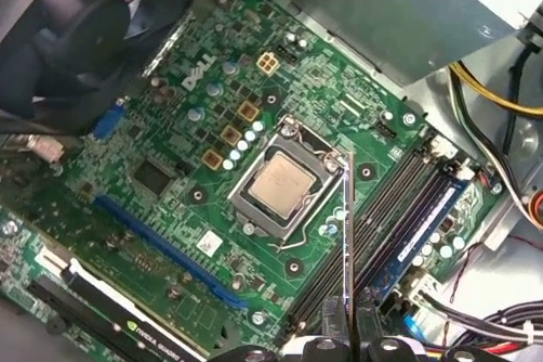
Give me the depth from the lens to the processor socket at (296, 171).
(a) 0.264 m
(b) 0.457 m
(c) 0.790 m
(a)

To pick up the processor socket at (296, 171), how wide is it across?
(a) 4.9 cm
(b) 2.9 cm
(a)

